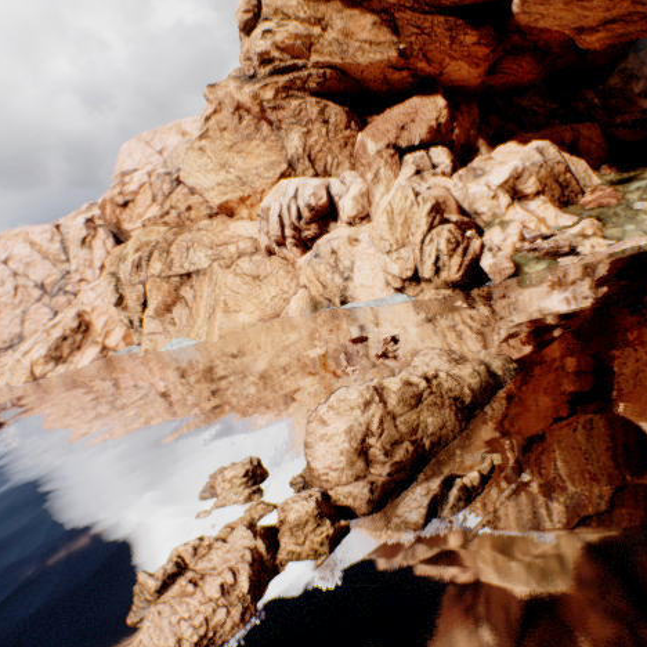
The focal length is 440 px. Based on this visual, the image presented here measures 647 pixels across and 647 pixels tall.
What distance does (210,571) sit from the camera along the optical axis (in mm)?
10330

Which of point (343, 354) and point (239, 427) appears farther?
point (343, 354)

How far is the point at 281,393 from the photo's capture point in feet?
75.8

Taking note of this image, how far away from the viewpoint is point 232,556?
1044 cm

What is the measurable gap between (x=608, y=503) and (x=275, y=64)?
48956mm

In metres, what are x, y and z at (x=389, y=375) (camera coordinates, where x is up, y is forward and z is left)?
(-2.39, 20.33, -3.03)

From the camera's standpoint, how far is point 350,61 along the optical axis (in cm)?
4307

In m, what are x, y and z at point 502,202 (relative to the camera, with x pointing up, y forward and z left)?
(9.70, 35.42, -14.35)

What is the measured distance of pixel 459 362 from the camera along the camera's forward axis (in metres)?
16.7

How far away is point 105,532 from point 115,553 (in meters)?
1.75

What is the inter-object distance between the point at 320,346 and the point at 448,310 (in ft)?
28.6

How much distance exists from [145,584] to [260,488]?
14.2ft

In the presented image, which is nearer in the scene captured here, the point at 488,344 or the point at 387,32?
the point at 488,344

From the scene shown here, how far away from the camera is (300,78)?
46.0 m

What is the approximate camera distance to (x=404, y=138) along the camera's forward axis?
40.0 meters

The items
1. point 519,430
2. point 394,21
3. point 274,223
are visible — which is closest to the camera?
point 519,430

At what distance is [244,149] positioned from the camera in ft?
182

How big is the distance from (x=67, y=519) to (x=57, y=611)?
5.94 meters

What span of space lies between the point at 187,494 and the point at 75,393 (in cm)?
3460

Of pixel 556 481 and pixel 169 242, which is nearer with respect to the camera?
pixel 556 481

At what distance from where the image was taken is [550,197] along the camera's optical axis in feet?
117

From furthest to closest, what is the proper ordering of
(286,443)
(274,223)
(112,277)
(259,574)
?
(112,277), (274,223), (286,443), (259,574)

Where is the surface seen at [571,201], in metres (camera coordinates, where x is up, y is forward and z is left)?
(10.03, 36.18, -20.35)
